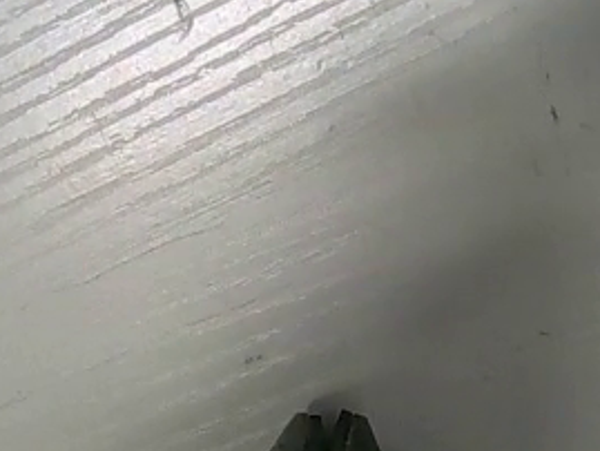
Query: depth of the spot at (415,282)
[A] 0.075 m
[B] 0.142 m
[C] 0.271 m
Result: B
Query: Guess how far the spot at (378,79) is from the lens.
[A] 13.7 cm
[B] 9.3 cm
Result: A
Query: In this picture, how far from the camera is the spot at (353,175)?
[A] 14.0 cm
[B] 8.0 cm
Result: A
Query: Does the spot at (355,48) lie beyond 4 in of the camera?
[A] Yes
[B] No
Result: A
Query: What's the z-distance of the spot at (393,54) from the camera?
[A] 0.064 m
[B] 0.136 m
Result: B
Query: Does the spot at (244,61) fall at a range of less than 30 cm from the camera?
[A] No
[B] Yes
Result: B
